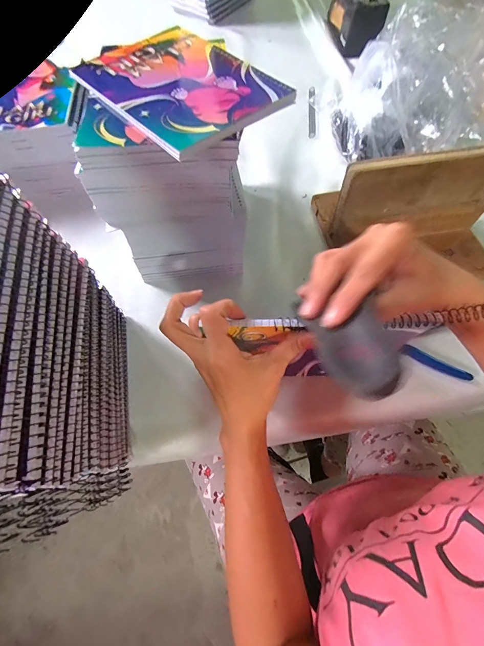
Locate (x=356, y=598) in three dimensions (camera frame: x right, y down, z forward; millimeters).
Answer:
(78, 187, 206)

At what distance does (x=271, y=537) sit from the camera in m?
0.252

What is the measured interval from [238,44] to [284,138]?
37.2cm

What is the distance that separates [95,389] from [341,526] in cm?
32.5

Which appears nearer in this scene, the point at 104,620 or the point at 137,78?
the point at 137,78

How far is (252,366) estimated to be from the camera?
0.250m

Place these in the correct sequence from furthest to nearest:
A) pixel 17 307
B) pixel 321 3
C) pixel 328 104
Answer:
pixel 321 3 > pixel 328 104 > pixel 17 307

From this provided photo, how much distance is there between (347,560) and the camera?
24.4 cm

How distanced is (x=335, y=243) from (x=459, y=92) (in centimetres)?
21.1

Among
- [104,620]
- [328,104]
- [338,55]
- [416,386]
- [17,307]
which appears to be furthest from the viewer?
[104,620]

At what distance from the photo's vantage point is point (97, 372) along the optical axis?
0.281 m

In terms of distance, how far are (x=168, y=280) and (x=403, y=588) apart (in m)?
0.392

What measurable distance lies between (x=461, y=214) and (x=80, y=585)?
1.340 m

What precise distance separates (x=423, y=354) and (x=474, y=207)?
226 mm

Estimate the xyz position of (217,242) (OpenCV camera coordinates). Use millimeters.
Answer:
(-31, -103, 392)

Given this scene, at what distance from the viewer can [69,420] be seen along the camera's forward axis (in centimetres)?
22.3

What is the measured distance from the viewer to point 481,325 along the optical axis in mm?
257

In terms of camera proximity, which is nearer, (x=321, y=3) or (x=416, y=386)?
(x=416, y=386)

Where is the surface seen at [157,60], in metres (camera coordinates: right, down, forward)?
(-0.091, -0.283, 0.327)

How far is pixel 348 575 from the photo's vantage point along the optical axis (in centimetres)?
22.8

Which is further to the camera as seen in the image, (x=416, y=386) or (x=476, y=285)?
(x=416, y=386)

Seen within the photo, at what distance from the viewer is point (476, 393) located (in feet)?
1.173

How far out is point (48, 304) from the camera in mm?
224
